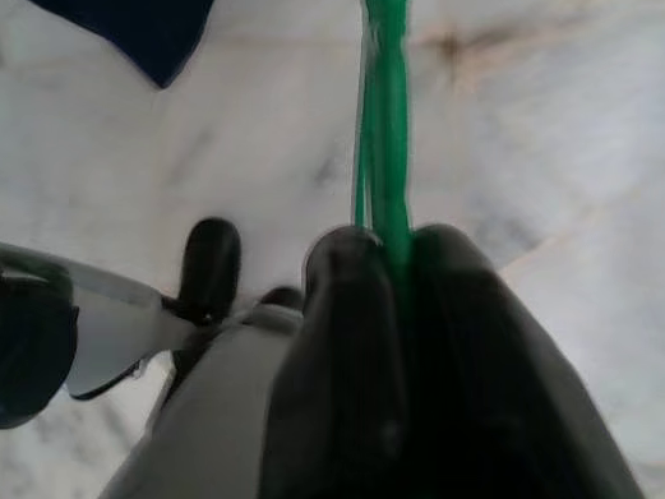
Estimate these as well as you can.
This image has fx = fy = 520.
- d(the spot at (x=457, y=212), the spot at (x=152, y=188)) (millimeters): 383
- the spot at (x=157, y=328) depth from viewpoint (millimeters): 464
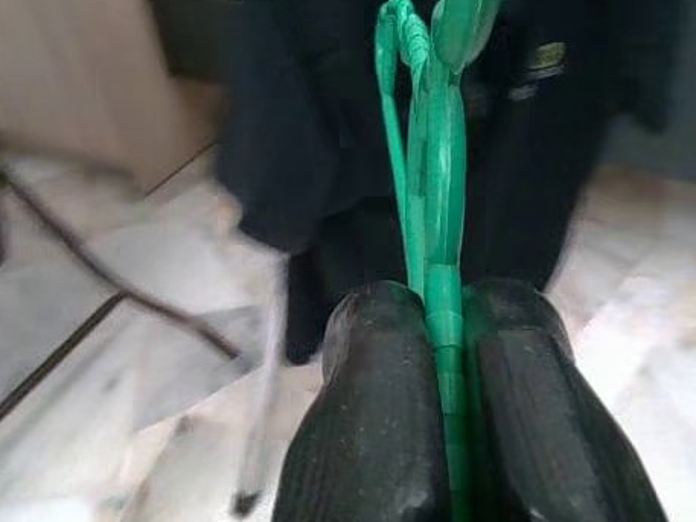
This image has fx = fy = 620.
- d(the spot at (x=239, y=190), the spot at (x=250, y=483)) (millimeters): 507
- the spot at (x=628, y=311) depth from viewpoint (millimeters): 1052
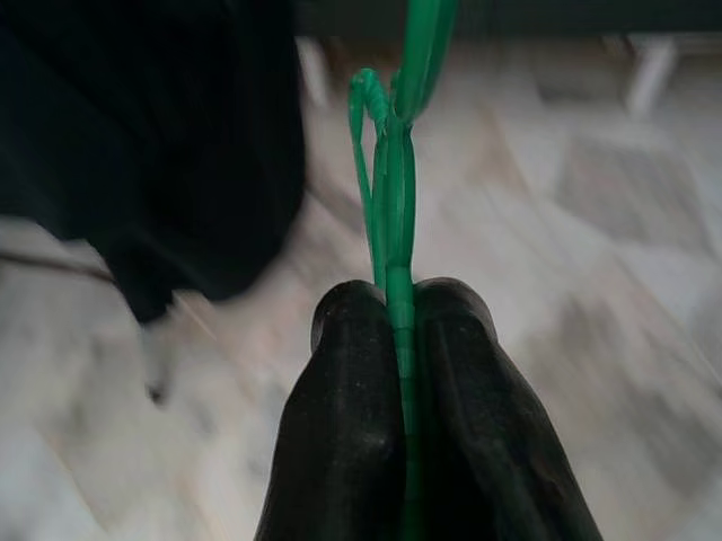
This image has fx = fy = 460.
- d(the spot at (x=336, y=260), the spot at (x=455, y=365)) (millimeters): 820
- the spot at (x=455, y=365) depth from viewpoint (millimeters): 64
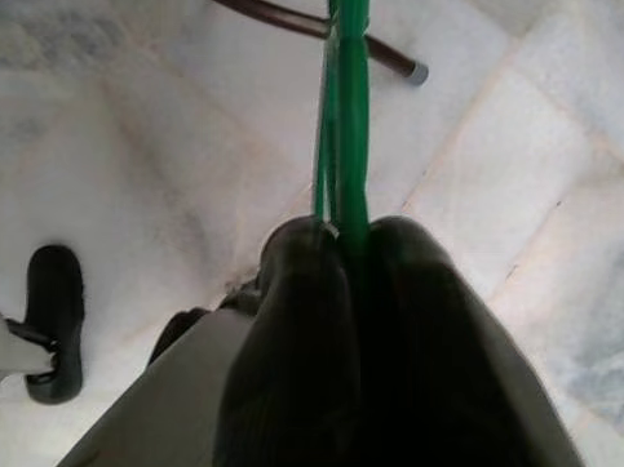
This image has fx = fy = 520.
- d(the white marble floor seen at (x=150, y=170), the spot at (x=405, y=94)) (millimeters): 320
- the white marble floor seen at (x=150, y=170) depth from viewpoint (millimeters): 619
